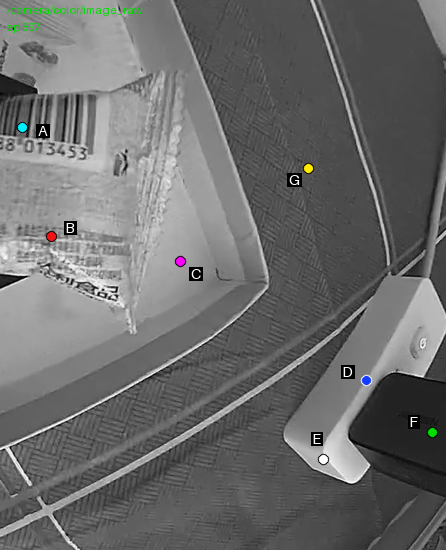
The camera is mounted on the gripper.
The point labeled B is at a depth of 8.7 cm.
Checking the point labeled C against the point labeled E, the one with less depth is the point labeled C.
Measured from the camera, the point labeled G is 22.2 cm away.
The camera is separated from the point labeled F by 17.6 cm.
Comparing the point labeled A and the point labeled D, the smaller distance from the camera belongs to the point labeled A.
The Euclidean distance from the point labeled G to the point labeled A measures 16.4 cm.
